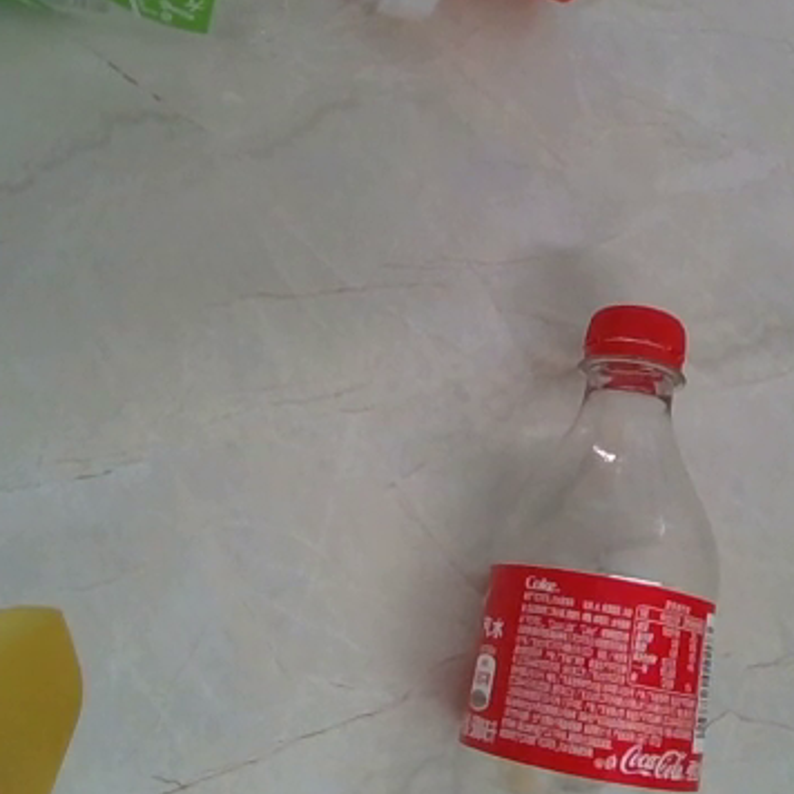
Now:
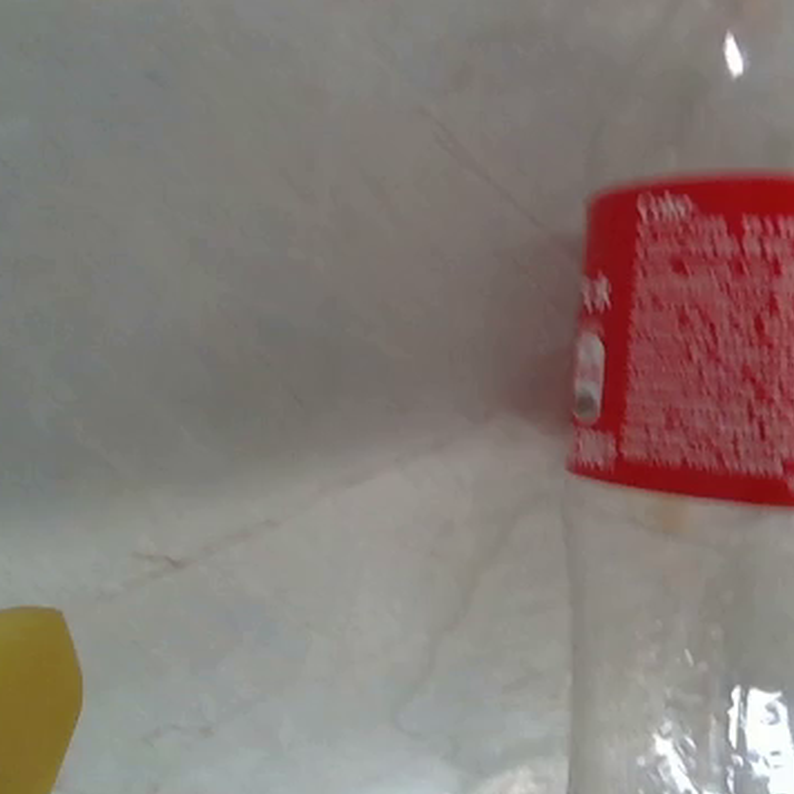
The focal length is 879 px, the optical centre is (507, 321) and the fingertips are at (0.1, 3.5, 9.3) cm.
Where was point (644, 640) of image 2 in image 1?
out of view
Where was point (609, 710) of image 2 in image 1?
out of view
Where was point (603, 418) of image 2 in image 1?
[490, 710]
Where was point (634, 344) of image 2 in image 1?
[514, 666]
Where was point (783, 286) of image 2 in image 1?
[602, 643]
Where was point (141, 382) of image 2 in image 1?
[184, 650]
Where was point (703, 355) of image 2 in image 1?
[554, 679]
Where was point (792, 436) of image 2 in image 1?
[599, 734]
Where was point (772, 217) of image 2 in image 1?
[600, 601]
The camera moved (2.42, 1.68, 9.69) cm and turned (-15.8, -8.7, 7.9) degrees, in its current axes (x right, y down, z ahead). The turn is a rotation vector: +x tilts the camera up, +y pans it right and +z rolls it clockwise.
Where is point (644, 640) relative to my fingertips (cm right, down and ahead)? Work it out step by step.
Same point in image 1: out of view, so can't triangulate
Depth by eye ≈ 14.4 cm
Right of the camera = (x − centre x) × depth / focal length = (644 − 507) × 14.4 / 879 = 2.2 cm
Down from the camera = (y − centre y) × depth / focal length = (640 − 321) × 14.4 / 879 = 5.2 cm
From the fingertips = (right, down, depth) − fingertips = (2.2, 5.2, 14.4) − (0.1, 3.5, 9.3) = (2.1, 1.7, 5.1) cm
Is that point where the fingertips would close? no
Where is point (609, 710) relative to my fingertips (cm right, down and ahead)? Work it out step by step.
Same point in image 1: out of view, so can't triangulate
Depth by eye ≈ 16.0 cm
Right of the camera = (x − centre x) × depth / focal length = (609 − 507) × 16.0 / 879 = 1.9 cm
Down from the camera = (y − centre y) × depth / focal length = (710 − 321) × 16.0 / 879 = 7.1 cm
From the fingertips = (right, down, depth) − fingertips = (1.9, 7.1, 16.0) − (0.1, 3.5, 9.3) = (1.8, 3.6, 6.7) cm
Is that point where the fingertips would close? no
